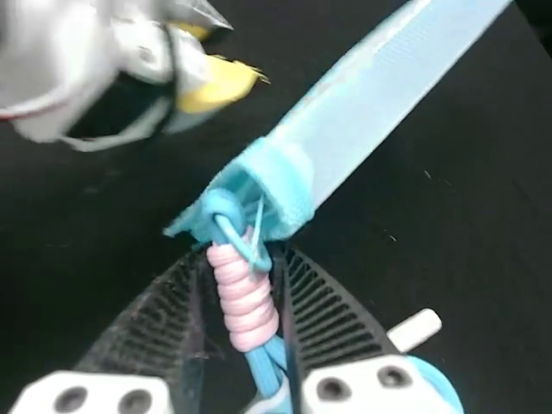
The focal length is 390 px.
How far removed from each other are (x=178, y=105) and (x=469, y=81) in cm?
27.3

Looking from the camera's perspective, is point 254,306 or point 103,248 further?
point 103,248

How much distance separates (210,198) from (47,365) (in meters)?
0.13

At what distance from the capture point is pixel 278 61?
0.886 feet

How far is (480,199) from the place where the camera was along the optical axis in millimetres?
284

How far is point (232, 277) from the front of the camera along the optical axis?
120mm

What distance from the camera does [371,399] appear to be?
0.233 ft

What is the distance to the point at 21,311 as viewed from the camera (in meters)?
0.19

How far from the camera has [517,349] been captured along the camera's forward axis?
0.26 meters

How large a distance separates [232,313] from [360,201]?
15.4cm

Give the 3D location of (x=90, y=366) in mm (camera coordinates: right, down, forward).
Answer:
(-36, 33, 78)

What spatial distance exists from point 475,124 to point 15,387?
33.5 centimetres

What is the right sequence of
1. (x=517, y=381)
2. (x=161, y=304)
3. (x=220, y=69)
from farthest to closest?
(x=517, y=381), (x=220, y=69), (x=161, y=304)

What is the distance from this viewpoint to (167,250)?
21.3 centimetres

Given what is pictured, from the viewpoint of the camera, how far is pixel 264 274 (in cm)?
12.6

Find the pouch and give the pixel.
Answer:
(371, 103)

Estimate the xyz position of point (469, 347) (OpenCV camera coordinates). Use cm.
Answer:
(12.5, 9.2, 24.8)
